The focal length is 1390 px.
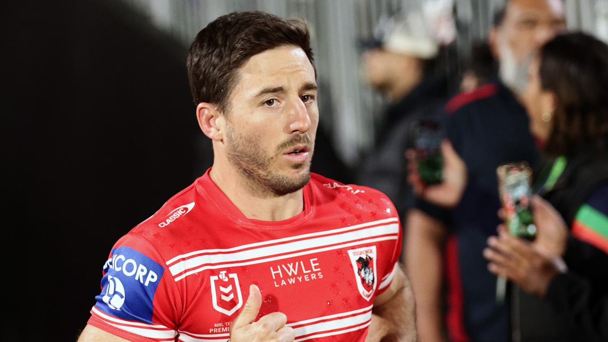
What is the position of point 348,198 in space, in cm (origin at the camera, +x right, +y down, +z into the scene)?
(10, 6, 320)

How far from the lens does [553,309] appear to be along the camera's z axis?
14.8ft

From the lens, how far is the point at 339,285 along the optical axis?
2928 millimetres

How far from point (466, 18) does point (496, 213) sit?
2.69 metres

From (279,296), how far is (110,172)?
4.42m

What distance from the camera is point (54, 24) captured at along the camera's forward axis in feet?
22.2

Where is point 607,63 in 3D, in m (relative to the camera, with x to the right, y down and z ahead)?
(1.06, -0.37, 4.84)

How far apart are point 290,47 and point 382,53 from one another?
4536 millimetres

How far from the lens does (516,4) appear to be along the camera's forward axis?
22.9 feet

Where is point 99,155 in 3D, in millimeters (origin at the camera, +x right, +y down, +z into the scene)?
(-1039, -81, 7043)

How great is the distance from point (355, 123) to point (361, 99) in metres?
0.16

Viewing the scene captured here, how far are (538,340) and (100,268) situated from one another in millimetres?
3099

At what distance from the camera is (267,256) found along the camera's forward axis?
2811 millimetres

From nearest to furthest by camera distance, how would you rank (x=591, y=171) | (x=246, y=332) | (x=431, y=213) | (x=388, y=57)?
(x=246, y=332)
(x=591, y=171)
(x=431, y=213)
(x=388, y=57)

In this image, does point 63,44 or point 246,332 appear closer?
point 246,332

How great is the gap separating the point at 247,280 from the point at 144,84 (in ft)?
15.4

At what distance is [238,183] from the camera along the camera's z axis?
290cm

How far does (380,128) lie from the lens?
8719mm

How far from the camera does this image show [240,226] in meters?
2.84

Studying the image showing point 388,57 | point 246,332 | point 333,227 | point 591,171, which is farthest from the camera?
point 388,57

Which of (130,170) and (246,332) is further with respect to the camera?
(130,170)

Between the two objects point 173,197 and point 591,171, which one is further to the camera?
point 591,171

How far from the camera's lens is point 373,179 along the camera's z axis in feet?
22.2
